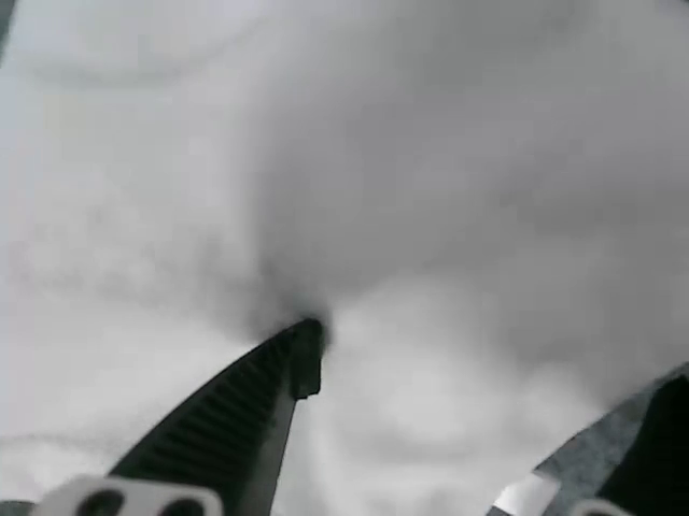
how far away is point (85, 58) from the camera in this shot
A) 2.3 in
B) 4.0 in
B
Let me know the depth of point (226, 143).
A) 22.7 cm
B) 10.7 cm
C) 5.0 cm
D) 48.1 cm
B
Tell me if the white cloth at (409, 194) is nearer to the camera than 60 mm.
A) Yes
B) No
B
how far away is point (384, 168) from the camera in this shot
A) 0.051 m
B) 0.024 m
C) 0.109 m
C
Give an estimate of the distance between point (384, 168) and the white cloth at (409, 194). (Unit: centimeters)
0.8 cm.
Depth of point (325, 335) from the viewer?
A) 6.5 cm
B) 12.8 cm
B
